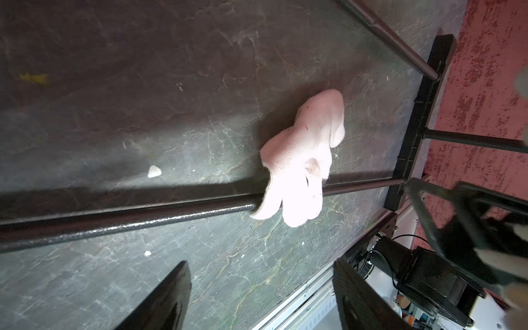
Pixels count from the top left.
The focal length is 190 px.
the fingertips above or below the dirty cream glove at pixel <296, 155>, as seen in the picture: Below
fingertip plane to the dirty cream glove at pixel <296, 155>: 8 cm
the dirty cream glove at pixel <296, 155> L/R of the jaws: Right
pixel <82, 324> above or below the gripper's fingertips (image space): Below
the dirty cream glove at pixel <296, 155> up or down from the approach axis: Up
